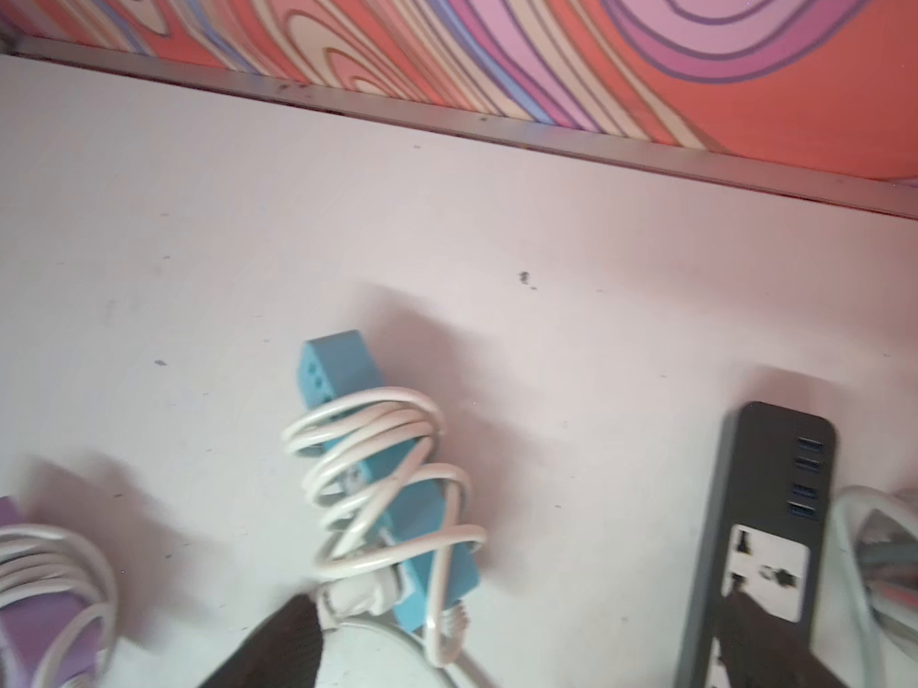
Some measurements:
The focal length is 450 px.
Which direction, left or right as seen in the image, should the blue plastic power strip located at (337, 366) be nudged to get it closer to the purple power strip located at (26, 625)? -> left
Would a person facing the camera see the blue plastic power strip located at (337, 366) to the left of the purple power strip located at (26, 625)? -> yes
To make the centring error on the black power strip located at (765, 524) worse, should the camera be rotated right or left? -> left
